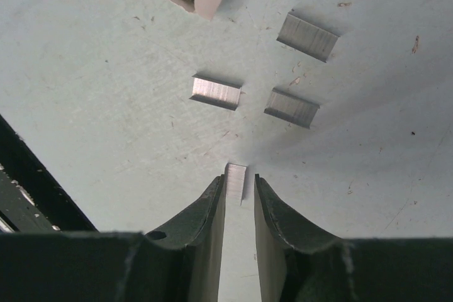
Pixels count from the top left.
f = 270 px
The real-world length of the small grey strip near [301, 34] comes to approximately 26 millimeters.
